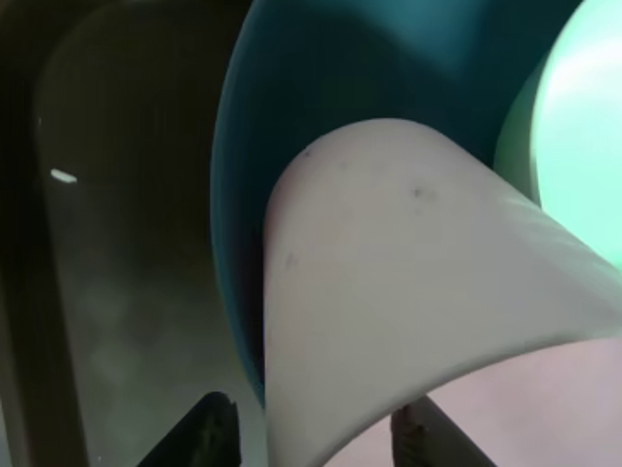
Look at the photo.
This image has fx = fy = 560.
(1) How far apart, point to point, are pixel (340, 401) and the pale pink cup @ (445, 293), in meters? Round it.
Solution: approximately 0.02 meters
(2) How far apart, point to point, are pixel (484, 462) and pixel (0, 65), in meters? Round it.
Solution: approximately 0.16 meters
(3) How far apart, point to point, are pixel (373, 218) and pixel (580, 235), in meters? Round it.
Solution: approximately 0.11 meters
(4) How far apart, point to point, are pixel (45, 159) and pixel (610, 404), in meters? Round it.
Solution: approximately 0.16 meters
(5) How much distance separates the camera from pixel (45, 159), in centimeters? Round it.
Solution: approximately 16 centimeters
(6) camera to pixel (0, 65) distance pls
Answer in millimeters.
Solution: approximately 153 millimeters
